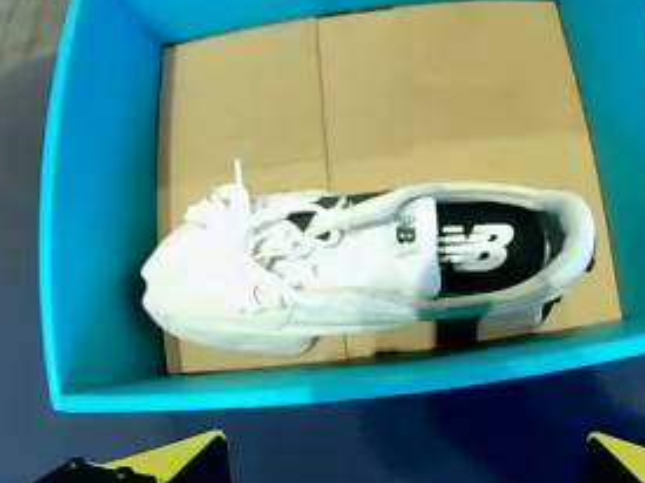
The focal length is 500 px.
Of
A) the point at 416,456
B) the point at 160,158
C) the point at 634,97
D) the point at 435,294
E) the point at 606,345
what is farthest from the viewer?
the point at 160,158

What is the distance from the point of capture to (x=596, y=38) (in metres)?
0.304

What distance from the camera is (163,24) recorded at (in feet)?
1.249

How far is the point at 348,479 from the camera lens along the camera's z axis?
33.8 cm

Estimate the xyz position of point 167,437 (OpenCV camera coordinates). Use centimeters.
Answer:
(-13.0, 15.5, 36.5)

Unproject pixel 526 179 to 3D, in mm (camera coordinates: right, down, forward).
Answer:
(153, -49, 349)

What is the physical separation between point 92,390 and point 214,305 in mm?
94

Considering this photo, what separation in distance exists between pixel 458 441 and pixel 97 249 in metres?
0.285

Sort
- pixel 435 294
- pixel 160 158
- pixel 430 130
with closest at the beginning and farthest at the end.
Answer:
pixel 435 294
pixel 430 130
pixel 160 158

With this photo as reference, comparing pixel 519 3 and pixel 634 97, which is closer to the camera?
pixel 634 97

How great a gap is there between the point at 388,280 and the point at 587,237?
103mm

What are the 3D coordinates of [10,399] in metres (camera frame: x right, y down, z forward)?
(-0.314, 0.146, 0.398)

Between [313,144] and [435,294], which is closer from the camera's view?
[435,294]

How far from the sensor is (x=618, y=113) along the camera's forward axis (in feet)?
0.962

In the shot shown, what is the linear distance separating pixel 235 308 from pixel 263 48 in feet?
0.761

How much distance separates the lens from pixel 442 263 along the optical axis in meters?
0.301

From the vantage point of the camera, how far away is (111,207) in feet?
1.062

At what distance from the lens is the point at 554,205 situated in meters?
0.239

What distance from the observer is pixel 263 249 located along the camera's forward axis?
0.918 ft

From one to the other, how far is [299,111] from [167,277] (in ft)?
0.550

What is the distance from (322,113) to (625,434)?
349mm

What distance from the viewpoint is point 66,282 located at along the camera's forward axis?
0.263 m

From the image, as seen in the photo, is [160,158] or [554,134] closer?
[554,134]
